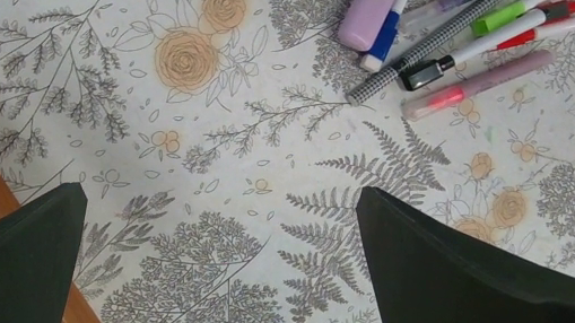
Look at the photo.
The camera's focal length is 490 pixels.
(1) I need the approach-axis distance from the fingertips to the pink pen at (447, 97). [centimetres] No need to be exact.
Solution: 15 cm.
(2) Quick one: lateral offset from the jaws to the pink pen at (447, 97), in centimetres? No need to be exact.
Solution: Right: 15 cm.
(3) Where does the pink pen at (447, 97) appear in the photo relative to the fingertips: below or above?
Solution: Above.
